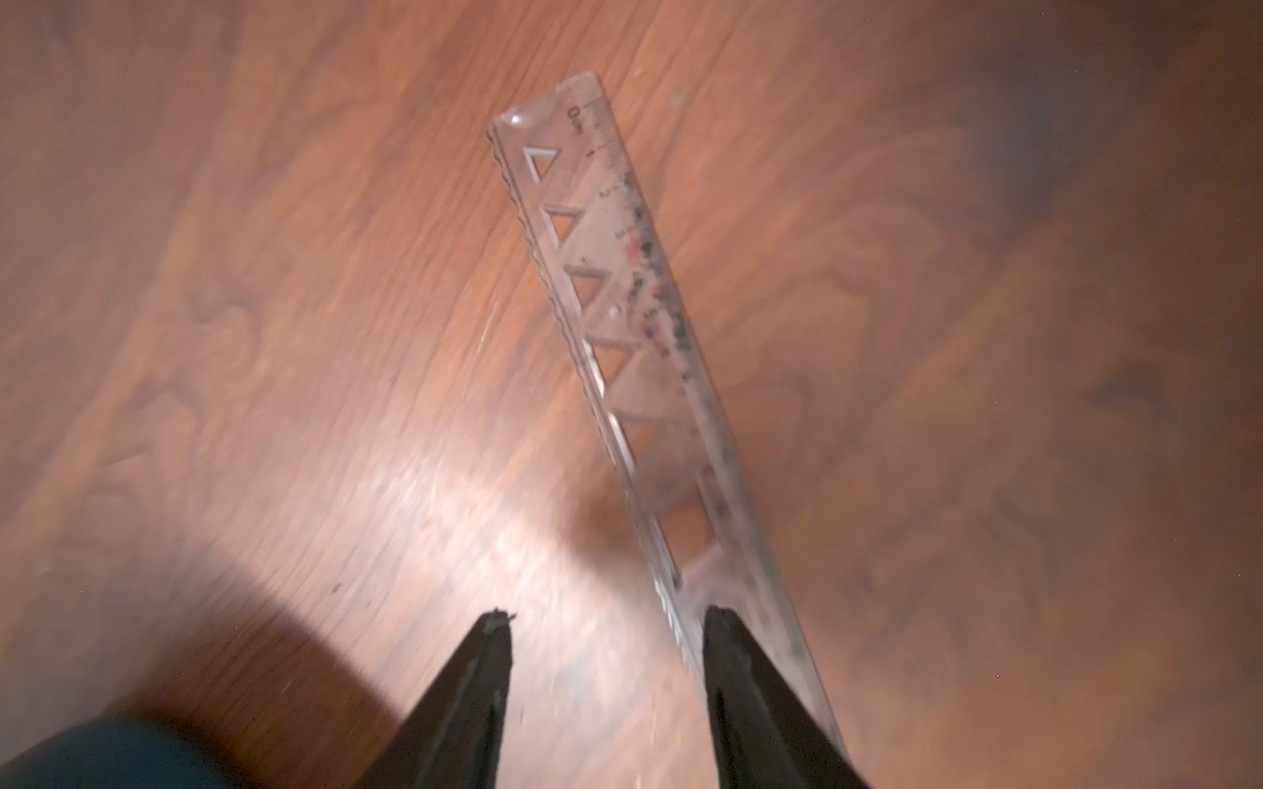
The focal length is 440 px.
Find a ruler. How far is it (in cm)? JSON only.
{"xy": [568, 173], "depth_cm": 10.8}
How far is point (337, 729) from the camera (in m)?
0.132
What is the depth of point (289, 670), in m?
0.131
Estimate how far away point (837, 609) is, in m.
0.113
